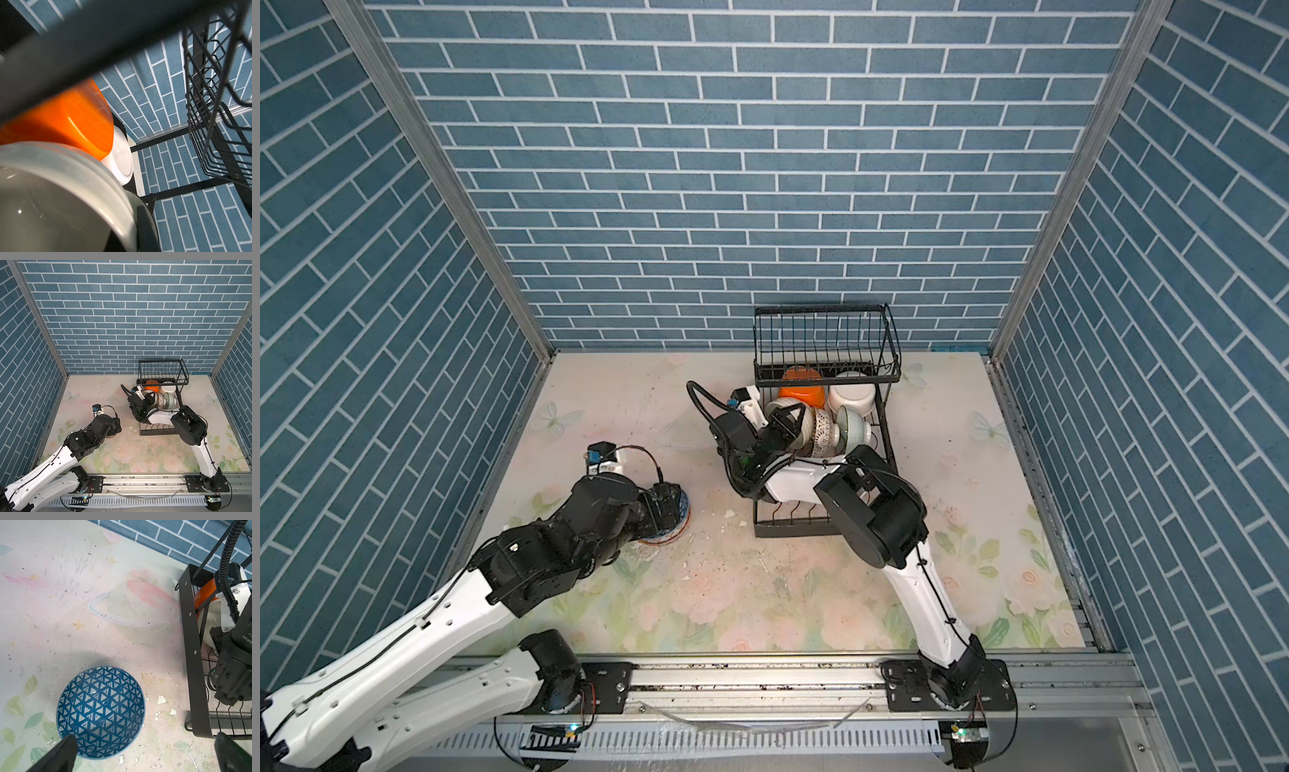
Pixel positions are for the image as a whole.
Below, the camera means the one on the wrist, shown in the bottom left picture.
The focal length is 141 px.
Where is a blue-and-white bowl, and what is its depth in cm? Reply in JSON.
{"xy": [101, 711], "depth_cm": 23.7}
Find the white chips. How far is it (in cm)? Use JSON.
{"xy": [161, 700], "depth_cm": 30.4}
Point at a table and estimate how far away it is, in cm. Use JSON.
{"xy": [36, 618], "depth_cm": 27.5}
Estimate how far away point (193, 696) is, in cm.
28.9
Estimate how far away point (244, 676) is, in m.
0.133
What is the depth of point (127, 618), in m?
0.346
